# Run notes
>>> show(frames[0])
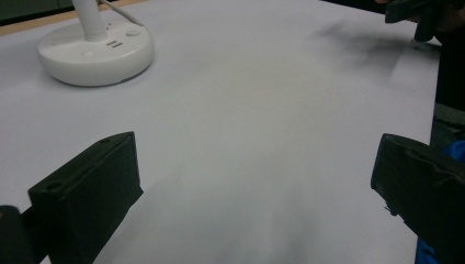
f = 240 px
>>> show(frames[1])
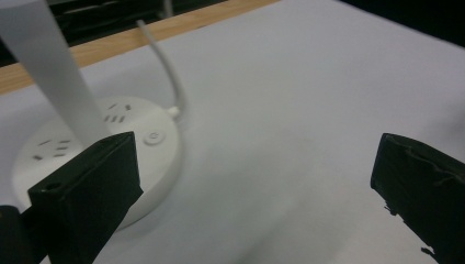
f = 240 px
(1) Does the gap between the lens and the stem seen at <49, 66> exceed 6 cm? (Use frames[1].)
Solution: Yes.
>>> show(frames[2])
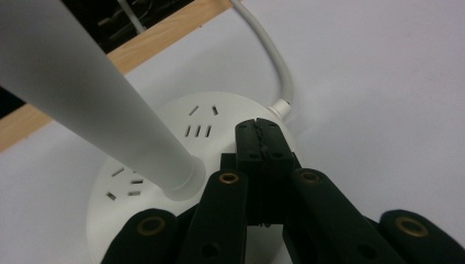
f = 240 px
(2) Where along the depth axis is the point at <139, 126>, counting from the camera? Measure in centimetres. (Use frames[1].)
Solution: Approximately 19.5 cm.
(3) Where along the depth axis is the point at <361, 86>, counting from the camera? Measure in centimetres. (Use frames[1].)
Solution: Approximately 29.0 cm.
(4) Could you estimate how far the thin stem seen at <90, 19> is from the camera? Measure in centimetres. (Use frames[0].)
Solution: Approximately 24.6 cm.
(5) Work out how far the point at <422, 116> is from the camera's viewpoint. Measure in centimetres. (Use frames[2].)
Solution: Approximately 13.7 cm.
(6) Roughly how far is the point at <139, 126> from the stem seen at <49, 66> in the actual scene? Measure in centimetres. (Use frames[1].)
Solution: Approximately 8.2 cm.
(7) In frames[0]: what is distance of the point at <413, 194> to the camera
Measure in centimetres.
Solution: Approximately 7.1 cm.
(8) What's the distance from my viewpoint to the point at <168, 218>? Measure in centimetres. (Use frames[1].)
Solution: Approximately 17.7 cm.
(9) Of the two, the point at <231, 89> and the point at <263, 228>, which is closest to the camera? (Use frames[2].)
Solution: The point at <263, 228>.
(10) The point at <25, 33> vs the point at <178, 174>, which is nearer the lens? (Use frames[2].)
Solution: The point at <25, 33>.
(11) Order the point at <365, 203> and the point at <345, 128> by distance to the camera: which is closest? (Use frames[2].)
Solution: The point at <365, 203>.
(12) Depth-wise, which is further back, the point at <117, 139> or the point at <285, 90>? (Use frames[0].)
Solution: The point at <285, 90>.
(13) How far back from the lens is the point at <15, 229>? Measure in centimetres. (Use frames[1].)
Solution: Approximately 4.9 cm.
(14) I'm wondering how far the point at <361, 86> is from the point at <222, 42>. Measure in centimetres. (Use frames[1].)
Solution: Approximately 19.6 cm.
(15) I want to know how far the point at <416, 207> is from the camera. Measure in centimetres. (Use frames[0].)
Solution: Approximately 7.0 cm.
